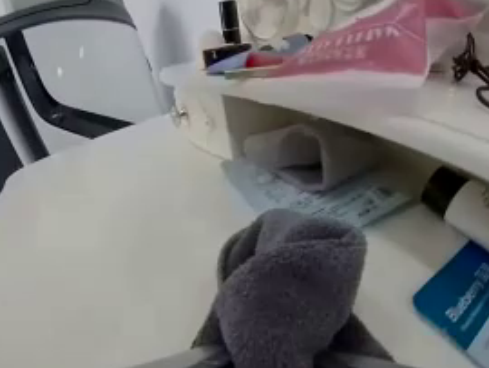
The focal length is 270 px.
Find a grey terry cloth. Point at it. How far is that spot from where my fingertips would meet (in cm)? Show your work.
Where the fingertips would meet: at (259, 346), depth ≈ 10.7 cm
Grey terry cloth: at (323, 153), depth ≈ 17.5 cm
Forward = object depth - fingertip depth = 17.5 - 10.7 = 6.8 cm
Right of the fingertips ≈ 3.8 cm
Down from the fingertips ≈ -9.6 cm
Distance = sqrt(forward^2 + right^2 + down^2) = sqrt(6.8^2 + 3.8^2 + (-9.6)^2) = 12.4 cm
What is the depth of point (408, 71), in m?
0.088
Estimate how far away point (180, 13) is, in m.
0.592
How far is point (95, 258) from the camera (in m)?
0.185
